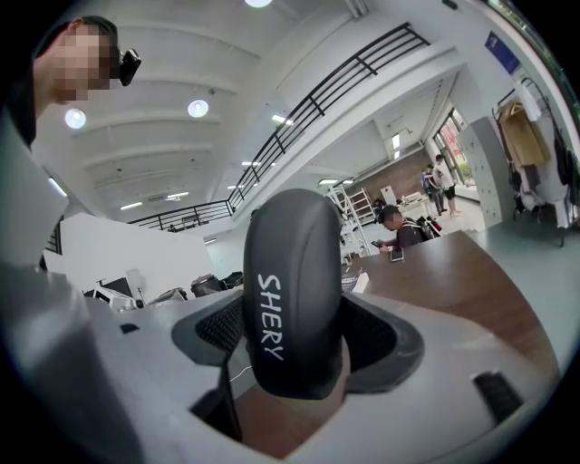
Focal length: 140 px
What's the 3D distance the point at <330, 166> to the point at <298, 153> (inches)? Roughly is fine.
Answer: roughly 68 inches
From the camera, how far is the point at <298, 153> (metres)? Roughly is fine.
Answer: roughly 2.69 metres
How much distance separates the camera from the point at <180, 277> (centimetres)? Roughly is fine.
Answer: roughly 264 centimetres
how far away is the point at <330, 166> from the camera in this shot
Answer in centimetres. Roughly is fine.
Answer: roughly 400 centimetres
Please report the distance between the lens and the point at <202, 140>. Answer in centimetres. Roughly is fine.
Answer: roughly 471 centimetres
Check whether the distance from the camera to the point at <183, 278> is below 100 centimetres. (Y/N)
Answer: N
